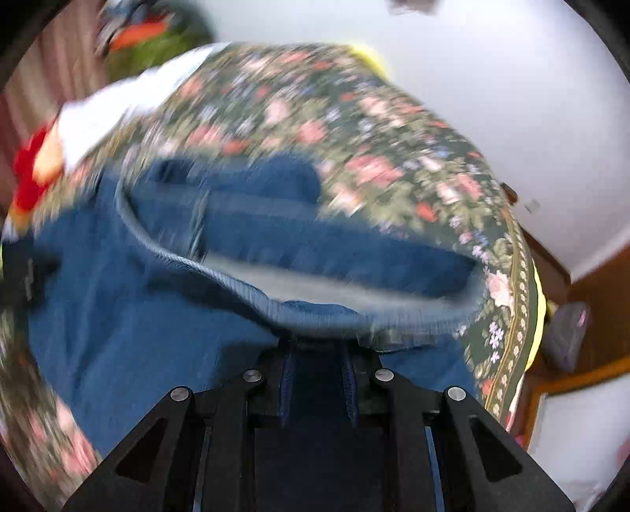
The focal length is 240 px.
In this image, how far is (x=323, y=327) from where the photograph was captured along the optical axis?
9.5cm

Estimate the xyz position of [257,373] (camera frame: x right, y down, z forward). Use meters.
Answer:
(-0.020, 0.037, 0.076)

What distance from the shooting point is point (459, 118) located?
894mm

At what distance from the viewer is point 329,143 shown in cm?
34.4

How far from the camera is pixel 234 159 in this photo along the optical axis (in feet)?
0.870

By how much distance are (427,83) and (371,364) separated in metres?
1.272

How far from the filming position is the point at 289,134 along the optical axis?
0.340 m

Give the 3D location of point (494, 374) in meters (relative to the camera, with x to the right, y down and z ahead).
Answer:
(0.193, 0.118, 0.192)

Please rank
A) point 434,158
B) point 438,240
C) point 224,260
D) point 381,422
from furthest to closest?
point 434,158 > point 438,240 > point 224,260 > point 381,422

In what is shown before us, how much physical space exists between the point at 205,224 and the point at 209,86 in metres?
0.360

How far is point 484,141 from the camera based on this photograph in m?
0.920

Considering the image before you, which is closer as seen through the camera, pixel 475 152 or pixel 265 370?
pixel 265 370

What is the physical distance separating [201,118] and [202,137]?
0.053m

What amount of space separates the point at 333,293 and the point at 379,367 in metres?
0.076

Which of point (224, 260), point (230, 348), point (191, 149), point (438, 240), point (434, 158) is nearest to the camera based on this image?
point (230, 348)

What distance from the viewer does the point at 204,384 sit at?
11.1cm

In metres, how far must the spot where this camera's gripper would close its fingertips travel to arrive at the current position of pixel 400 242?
0.081

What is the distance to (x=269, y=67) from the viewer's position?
1.129 feet

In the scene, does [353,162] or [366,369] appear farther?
[353,162]

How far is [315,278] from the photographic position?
159 mm

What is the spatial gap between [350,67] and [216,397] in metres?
0.547

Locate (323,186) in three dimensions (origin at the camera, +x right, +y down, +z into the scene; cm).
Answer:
(0.6, -7.5, 22.1)

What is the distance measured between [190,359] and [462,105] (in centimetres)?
134.8

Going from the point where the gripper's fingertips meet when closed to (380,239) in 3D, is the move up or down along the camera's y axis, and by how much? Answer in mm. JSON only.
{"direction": "up", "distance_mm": 54}

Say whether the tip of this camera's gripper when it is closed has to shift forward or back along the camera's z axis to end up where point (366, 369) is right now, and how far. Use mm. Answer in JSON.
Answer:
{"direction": "back", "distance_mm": 47}

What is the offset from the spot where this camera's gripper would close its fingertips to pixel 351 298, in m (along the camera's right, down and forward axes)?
(0.021, -0.016, 0.025)

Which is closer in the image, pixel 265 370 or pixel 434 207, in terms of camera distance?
pixel 265 370
